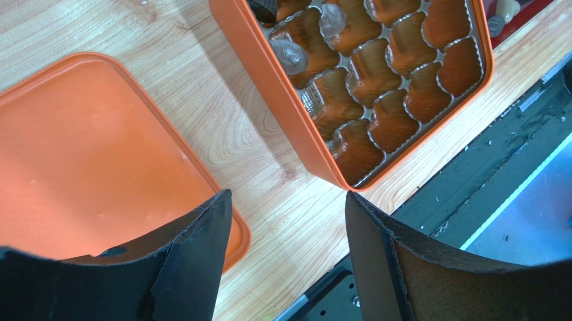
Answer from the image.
[request] Would a gripper starting at the left edge of the image have more or less risk of hitting the orange box at (404, 19) than one at the right edge?
[reply] less
[request] Swinging the camera to the right, is the orange lid at (104, 174) lost from view later or earlier than the middle of the current shot?
[reply] earlier
[request] In a top-bottom mirrored copy of this photo, which side shows the orange box at (404, 19), right or left?
[reply] right
[request] In the camera view, which side of the orange lid at (104, 174), left or right, faces toward the gripper?
[reply] right
